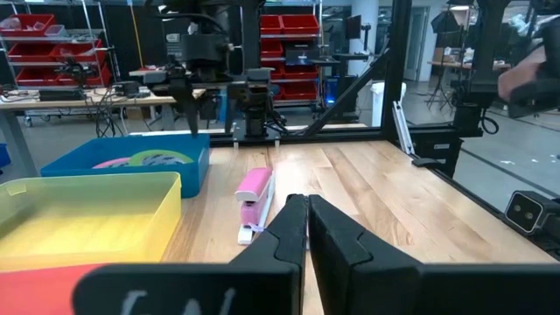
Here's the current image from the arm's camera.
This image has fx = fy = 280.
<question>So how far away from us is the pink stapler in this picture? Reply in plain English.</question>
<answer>About 34.2 cm from the camera.</answer>
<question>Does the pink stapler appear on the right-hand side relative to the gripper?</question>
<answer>nope</answer>
